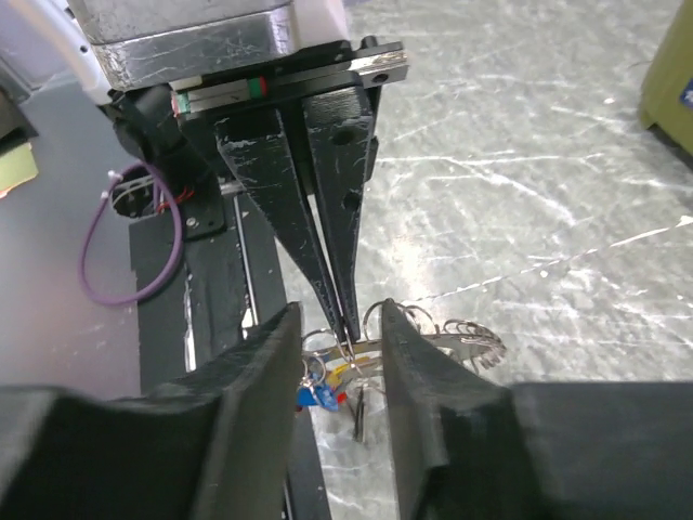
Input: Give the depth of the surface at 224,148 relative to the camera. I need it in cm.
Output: around 13 cm
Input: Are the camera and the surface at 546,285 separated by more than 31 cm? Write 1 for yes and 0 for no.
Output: 1
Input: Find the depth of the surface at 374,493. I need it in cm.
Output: around 35 cm
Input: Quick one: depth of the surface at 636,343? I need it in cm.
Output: around 38 cm
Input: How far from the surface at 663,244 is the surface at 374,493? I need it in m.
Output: around 0.37 m
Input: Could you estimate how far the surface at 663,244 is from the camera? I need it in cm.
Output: around 42 cm
